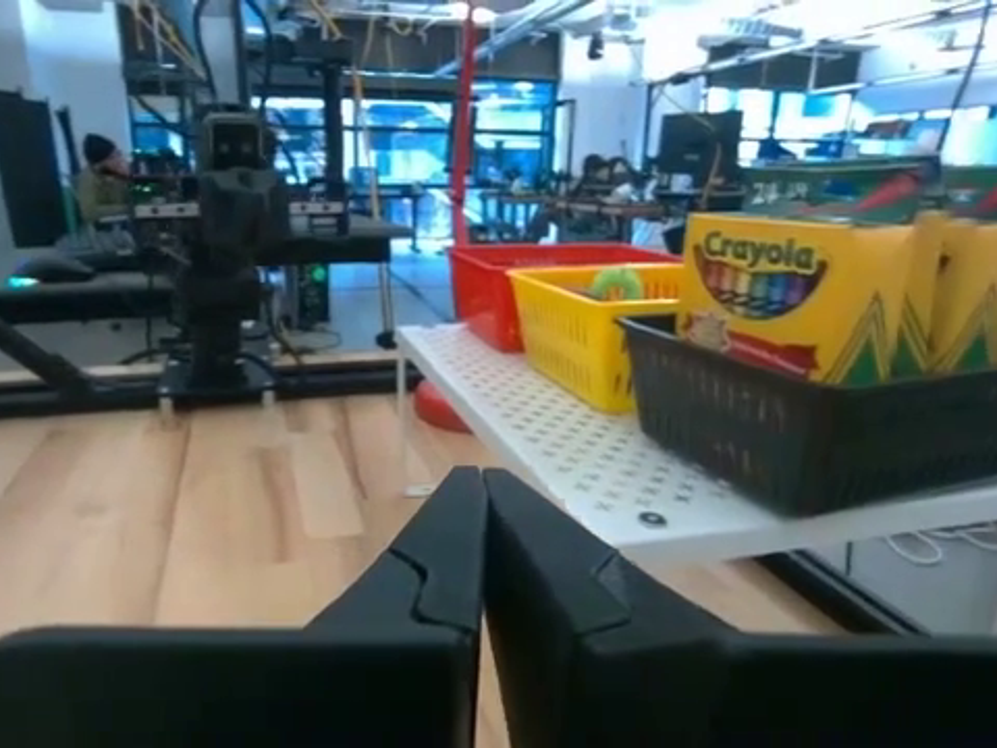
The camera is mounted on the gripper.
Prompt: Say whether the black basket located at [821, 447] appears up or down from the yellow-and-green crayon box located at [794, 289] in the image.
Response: down

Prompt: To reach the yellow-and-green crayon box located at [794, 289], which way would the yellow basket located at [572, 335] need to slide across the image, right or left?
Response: right

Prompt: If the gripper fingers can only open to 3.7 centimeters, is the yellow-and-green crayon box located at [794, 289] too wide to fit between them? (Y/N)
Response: Y

